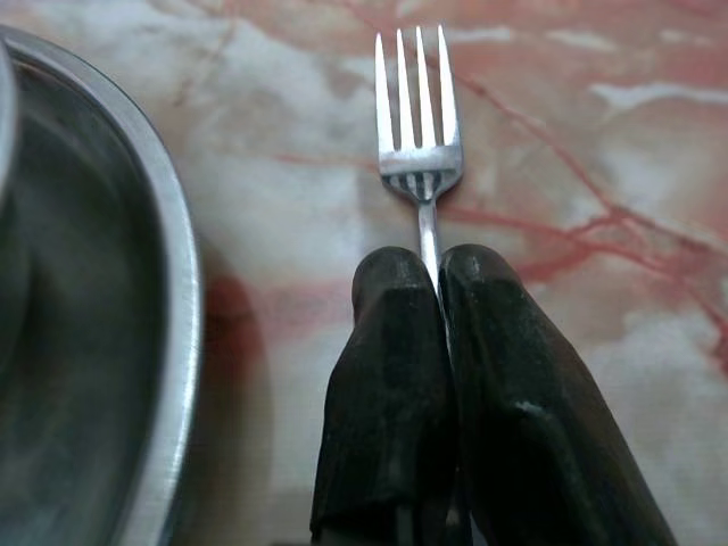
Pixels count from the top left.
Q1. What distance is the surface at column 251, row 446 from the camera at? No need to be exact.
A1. Depth: 9 cm.

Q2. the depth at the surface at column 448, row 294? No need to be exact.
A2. Looks like 8 cm.

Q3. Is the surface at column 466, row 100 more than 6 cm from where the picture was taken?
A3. Yes

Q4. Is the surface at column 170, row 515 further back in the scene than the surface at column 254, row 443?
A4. No

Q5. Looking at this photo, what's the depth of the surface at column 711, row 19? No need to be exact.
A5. 15 cm, roughly.

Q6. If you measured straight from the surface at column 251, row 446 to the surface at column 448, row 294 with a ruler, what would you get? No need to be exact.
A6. It's about 5 cm.

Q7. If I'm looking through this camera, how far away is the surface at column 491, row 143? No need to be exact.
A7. About 13 cm from the camera.

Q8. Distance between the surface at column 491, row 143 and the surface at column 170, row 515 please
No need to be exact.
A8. My estimate is 11 cm.

